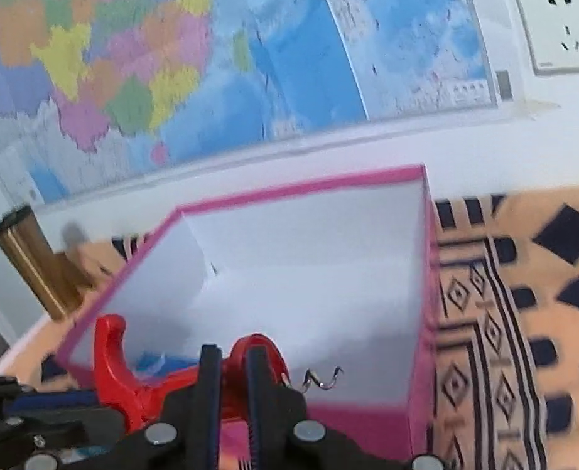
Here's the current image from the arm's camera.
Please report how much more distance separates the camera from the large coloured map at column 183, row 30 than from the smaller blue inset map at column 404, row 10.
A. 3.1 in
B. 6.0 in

A

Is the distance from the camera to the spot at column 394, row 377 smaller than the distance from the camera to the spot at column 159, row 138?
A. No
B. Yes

B

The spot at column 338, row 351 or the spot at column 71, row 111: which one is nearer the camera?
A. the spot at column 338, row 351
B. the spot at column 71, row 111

A

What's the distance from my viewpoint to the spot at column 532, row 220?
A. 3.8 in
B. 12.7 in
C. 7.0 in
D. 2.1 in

B

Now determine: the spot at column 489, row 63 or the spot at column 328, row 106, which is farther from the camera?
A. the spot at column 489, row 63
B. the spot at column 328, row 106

B

